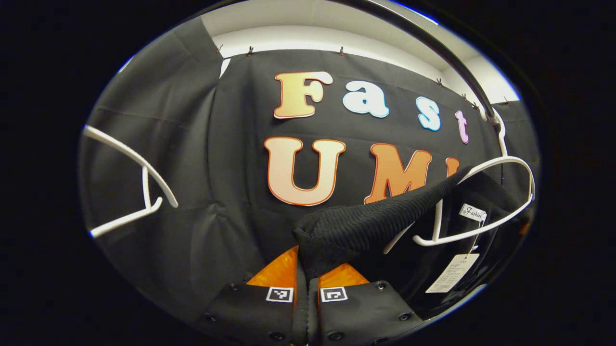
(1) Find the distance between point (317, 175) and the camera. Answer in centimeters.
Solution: That's 67 cm.
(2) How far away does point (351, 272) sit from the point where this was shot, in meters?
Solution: 0.09 m.
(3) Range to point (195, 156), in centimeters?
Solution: Close to 54 cm.
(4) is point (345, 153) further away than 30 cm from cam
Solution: Yes.
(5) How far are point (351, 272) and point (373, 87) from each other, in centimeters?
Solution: 88 cm or so.
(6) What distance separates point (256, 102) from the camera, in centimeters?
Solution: Point (256, 102) sits about 67 cm away.
